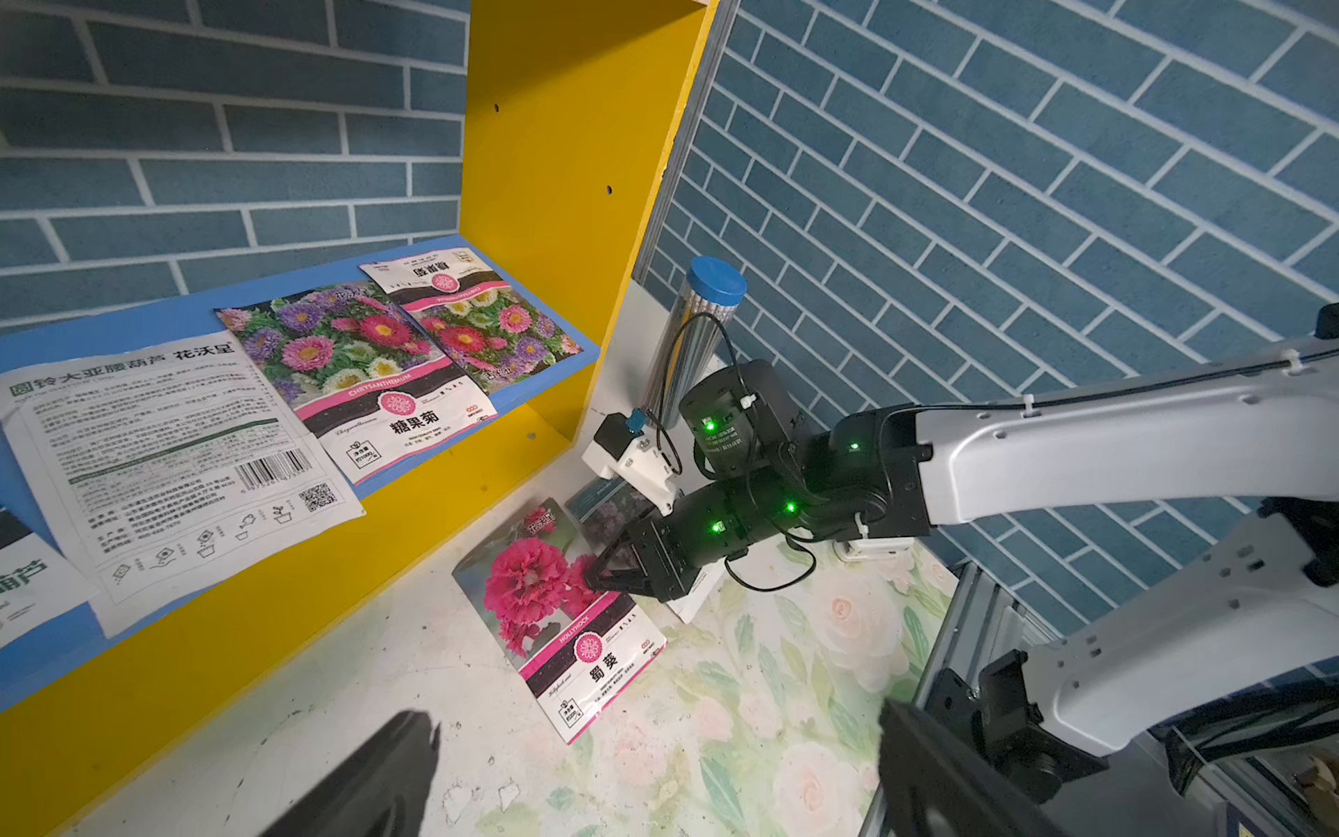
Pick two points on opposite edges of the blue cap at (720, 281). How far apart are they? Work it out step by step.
Physical size ≈ 6.6 cm
Edge pixels: (688, 271), (745, 290)
Size in pixels = sqrt((745 - 688)^2 + (290 - 271)^2) = 60 px
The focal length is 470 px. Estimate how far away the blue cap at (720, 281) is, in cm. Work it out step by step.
Depth = focal length * physical size / size in pixels = 470 * 6.6 / 60 = 51.7 cm
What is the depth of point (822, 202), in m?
0.654
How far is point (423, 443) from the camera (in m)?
0.321
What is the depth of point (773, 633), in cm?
50.2
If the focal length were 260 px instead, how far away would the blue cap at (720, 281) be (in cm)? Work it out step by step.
Depth = focal length * physical size / size in pixels = 260 * 6.6 / 60 = 28.6 cm
